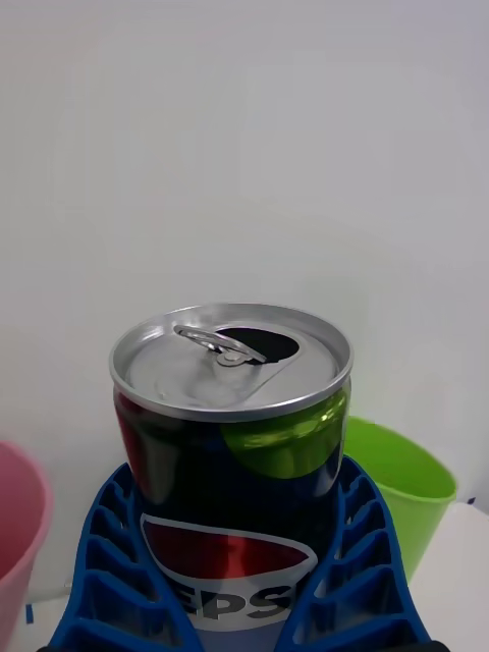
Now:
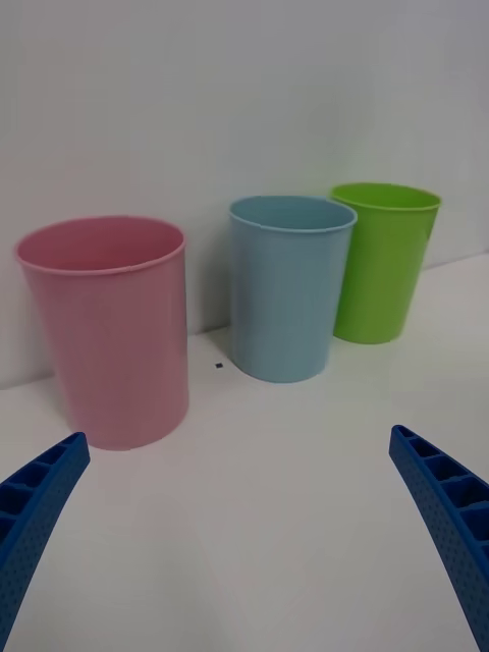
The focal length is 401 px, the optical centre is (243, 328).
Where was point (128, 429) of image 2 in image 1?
out of view
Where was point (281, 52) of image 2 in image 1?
[283, 252]
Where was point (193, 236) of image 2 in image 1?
[99, 453]
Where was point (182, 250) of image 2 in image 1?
[18, 572]
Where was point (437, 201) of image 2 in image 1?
[446, 477]
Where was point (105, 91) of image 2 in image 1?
[17, 238]
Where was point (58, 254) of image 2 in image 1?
out of view
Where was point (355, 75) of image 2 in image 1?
[361, 296]
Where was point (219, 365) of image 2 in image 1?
out of view
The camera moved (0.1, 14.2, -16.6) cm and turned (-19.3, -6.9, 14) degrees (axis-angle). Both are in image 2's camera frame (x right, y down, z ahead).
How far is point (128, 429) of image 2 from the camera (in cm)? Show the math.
In image 1: out of view, so can't triangulate
Estimated depth ≈ 43.9 cm
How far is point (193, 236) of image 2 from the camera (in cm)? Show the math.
In image 1: (99, 453)
Lens distortion: small
With the camera's turn undone = (99, 453) rotated by (19.3, 6.9, -14) degrees = (173, 336)
Parallax in y = 336 − 236 = 100 px
Pixels from centre = 336 − 328 = 8 px
Depth = (focal length × move down − pixels from centre × move ahead) / parallax = (401 × 14.2 − 8 × (-16.6)) / 100 = (5694.2 − (-132.8)) / 100 = 5827 / 100 = 58.3 cm
